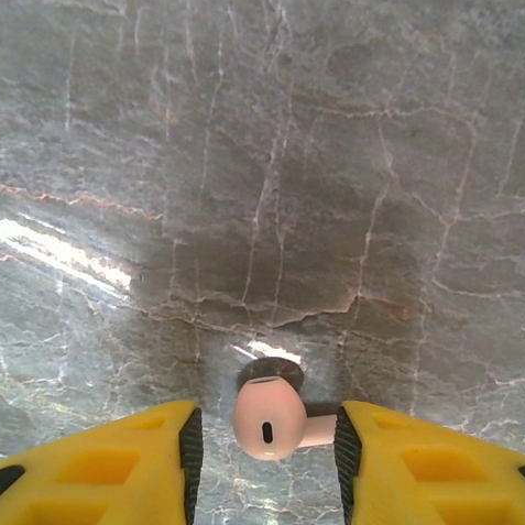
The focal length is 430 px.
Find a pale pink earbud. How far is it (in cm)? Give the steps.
Pixel: (272, 426)
Endpoints: (285, 380), (285, 457)
Apparent size = 457 − 380 = 77 px
Physical size ≈ 1.6 cm
Distance from the camera = focal length × physical size / apparent size = 430 × 1.6 / 77 = 8.9 cm
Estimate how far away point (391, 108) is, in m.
0.074
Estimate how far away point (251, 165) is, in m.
0.078
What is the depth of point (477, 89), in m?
0.072
